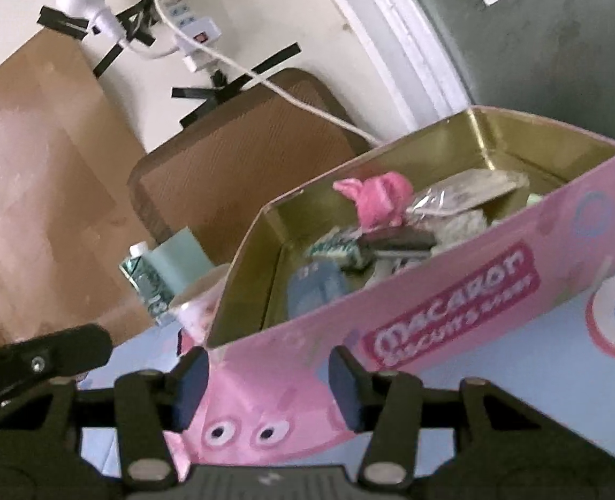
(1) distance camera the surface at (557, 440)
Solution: ~5.8 cm
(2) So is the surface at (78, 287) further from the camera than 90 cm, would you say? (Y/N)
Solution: N
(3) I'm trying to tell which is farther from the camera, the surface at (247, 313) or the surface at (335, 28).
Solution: the surface at (335, 28)
